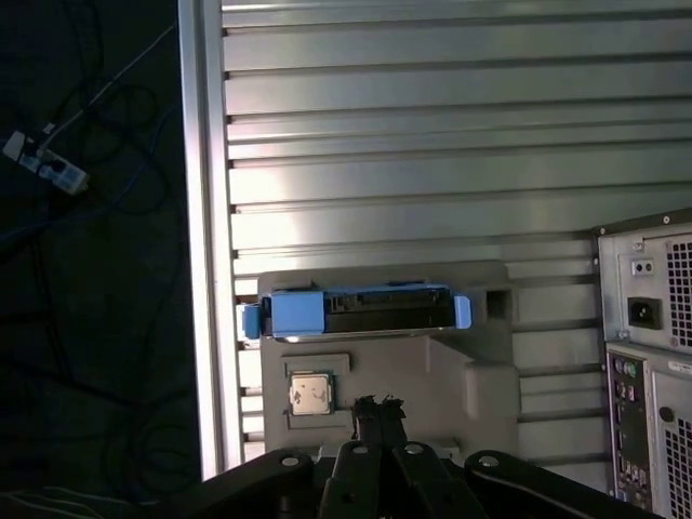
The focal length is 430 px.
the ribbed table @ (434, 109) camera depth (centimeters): 37.8
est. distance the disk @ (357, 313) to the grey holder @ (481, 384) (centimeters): 7.9
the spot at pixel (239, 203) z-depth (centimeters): 37.3
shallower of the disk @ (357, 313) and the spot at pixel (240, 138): disk @ (357, 313)
